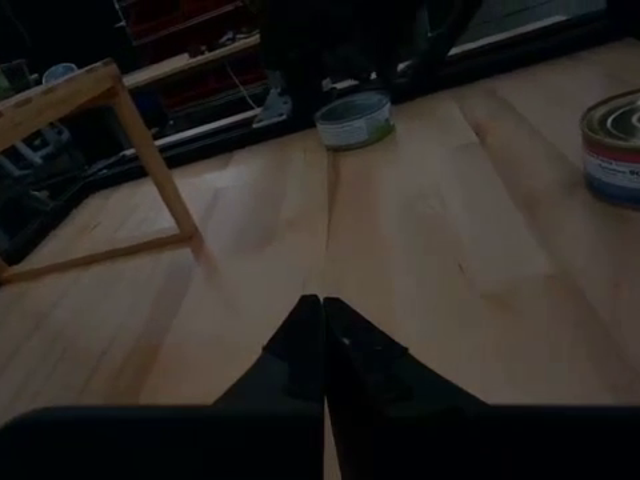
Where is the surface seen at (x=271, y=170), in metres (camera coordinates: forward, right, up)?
(0.483, -0.055, 0.078)

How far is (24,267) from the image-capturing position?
0.463m

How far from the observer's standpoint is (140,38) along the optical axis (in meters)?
3.243

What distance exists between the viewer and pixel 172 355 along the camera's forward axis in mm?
270

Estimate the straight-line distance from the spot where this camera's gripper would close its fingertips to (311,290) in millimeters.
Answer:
177

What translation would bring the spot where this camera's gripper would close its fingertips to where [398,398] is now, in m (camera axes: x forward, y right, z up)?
(-0.049, 0.008, -0.002)

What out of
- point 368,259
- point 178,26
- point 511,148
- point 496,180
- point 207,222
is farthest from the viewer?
point 178,26

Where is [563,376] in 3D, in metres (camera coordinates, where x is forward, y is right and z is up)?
(0.188, 0.103, -0.058)

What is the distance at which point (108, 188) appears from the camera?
2.020 ft

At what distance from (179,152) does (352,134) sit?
0.888 feet

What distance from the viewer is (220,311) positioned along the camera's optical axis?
29.5cm

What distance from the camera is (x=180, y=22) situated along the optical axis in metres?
3.181

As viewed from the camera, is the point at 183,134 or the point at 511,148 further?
the point at 183,134

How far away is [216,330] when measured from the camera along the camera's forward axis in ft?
0.918

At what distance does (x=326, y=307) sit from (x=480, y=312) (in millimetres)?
157

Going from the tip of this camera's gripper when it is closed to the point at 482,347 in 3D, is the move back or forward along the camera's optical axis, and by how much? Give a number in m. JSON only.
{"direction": "forward", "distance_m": 0.102}

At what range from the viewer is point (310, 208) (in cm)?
38.0

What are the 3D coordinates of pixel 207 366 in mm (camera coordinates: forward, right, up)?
(254, -68, -75)

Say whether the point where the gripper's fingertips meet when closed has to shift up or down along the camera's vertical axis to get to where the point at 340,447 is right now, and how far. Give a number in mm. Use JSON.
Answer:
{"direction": "down", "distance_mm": 21}

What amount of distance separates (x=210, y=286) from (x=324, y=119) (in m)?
0.244

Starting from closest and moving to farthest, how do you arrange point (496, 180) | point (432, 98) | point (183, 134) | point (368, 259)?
point (368, 259), point (496, 180), point (432, 98), point (183, 134)

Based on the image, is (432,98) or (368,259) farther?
(432,98)

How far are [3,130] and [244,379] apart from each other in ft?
0.773

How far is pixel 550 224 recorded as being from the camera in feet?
0.892

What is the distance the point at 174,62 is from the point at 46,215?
2.416 meters

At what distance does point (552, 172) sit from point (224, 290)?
0.251m
